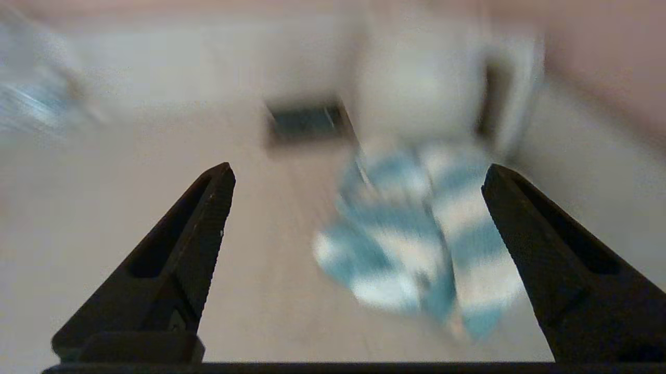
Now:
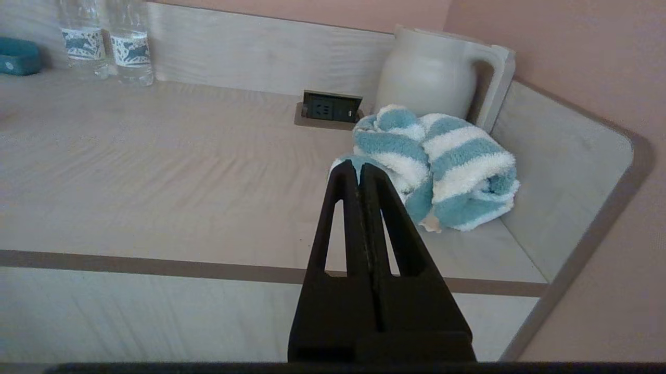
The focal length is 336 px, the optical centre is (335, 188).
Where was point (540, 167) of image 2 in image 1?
[597, 221]
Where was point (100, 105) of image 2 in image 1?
[28, 180]
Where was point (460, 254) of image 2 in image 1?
[499, 348]
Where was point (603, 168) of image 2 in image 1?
out of view
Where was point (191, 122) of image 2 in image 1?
[140, 181]
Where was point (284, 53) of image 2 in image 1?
[235, 53]
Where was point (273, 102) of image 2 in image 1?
[236, 118]
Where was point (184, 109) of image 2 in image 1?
[130, 160]
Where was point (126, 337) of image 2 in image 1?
out of view
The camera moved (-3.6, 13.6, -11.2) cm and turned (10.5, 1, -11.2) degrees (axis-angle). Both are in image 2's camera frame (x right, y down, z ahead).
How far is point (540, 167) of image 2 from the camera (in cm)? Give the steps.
Match in image 1: (597, 221)
Lens distortion: small
With the camera's turn undone = (597, 221) rotated by (-10.5, -1, 11.2) degrees = (583, 336)
Disparity in y = 336 - 167 = 169 px
Pixels from centre = 336 - 188 = 148 px
Depth = (focal length · move down - pixels from centre · move ahead) / disparity = (336 · 13.6 - 148 · (-11.2)) / 169 = (4569.6 - (-1657.6)) / 169 = 6227.2 / 169 = 36.8 cm
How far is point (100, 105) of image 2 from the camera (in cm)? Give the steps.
Match in image 1: (28, 180)
Lens distortion: small
With the camera's turn undone = (28, 180) rotated by (-10.5, -1, 11.2) degrees = (20, 181)
Disparity in x = 20 - 100 = -80 px
Pixels from centre = 20 - 335 = -315 px
Depth = (focal length · move right - pixels from centre · move ahead) / disparity = (336 · (-3.6) - (-315) · (-11.2)) / (-80) = (-1209.6 - 3528) / (-80) = -4737.6 / (-80) = 59.2 cm
